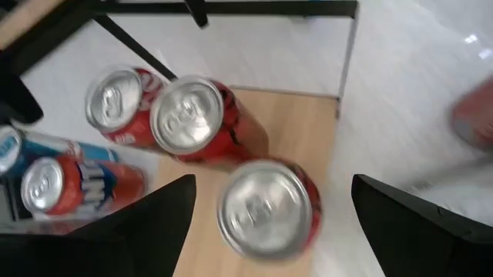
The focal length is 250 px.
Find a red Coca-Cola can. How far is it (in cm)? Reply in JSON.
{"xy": [125, 88], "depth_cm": 18.8}
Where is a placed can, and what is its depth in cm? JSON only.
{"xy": [269, 207], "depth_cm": 13.8}
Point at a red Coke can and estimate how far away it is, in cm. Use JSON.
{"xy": [473, 108], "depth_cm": 22.5}
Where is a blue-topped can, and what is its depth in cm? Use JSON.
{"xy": [25, 145], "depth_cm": 25.9}
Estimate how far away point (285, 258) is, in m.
0.13
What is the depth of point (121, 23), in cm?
44.6
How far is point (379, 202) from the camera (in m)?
0.09
